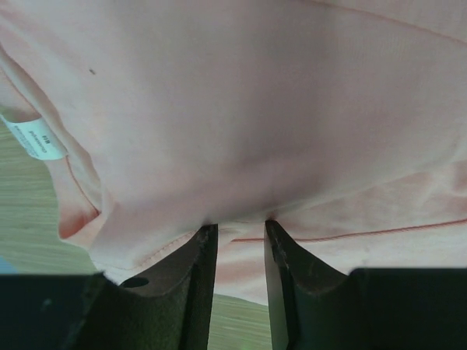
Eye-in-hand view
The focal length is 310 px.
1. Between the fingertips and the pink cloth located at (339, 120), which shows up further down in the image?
the fingertips
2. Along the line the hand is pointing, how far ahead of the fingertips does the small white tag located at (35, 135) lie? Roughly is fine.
roughly 4 cm
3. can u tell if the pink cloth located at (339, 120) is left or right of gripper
right
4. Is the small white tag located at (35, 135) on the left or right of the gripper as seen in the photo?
left
